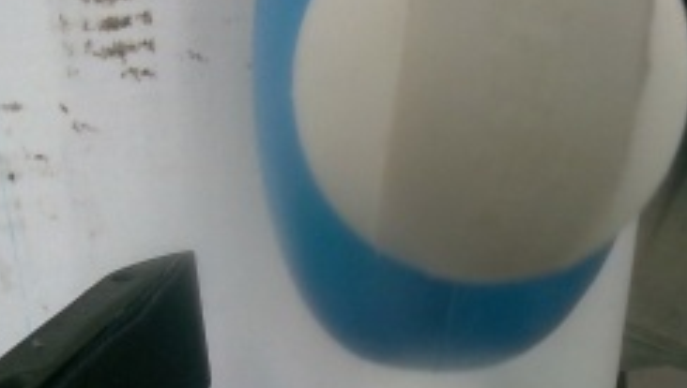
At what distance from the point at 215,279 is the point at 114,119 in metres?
0.086

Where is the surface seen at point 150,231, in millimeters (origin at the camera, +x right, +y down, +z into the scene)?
(-90, 19, 301)

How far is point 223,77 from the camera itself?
0.925 ft

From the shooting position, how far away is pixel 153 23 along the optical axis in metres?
0.280

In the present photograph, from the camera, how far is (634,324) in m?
0.404

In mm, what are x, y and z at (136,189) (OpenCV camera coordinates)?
(-94, -1, 296)

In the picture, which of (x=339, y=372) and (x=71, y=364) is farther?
(x=339, y=372)

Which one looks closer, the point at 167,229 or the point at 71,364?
the point at 71,364

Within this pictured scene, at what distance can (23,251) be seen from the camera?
30.8 centimetres

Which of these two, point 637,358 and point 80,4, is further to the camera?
point 637,358

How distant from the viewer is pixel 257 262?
0.984ft

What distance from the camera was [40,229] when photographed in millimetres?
305

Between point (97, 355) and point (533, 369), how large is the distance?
27.2 cm

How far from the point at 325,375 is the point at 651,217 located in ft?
0.838

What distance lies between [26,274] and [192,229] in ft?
0.277

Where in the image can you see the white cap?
[488,82]

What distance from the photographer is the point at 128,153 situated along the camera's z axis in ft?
0.961

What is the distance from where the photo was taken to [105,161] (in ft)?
0.967
